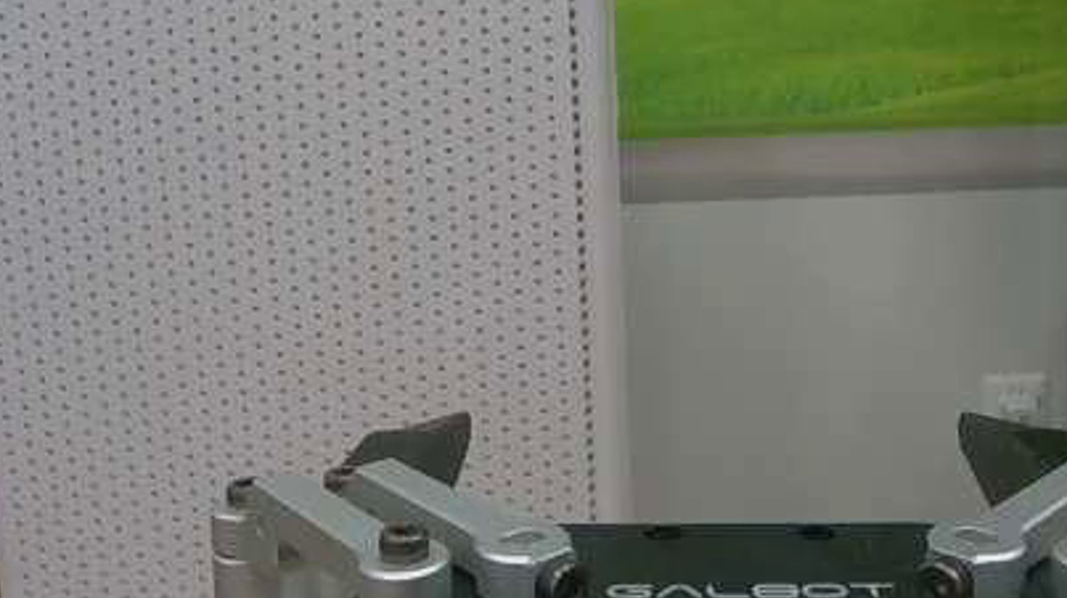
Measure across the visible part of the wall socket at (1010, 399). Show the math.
Actual size ≈ 9.5 cm
Edge pixels: (980, 399), (1049, 399)
Size in pixels = 1049 - 980 = 69 px
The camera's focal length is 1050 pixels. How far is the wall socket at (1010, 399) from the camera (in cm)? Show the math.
Depth = focal length * actual size / size in pixels = 1050 * 9.5 / 69 = 144.6 cm
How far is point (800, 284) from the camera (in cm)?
141.7
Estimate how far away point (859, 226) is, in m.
1.404
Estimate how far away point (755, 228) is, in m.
1.405
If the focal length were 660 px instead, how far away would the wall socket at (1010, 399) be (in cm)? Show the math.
Depth = focal length * actual size / size in pixels = 660 * 9.5 / 69 = 90.9 cm
